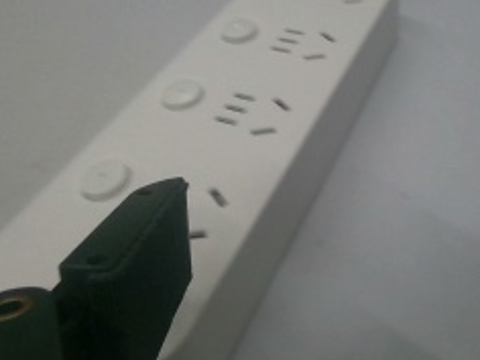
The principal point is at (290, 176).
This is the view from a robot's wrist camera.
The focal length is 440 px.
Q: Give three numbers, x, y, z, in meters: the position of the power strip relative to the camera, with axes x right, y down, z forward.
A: (-0.017, -0.018, 0.145)
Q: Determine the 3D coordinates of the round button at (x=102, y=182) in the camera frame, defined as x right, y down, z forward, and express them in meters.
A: (-0.055, 0.002, 0.130)
